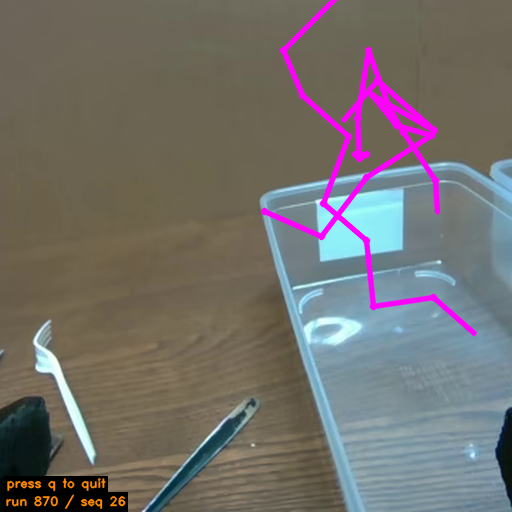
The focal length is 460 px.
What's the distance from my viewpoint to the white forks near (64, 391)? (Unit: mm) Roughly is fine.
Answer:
358 mm
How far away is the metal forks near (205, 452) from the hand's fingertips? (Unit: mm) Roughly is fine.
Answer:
224 mm
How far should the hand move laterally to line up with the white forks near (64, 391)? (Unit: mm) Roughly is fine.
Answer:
left: 166 mm
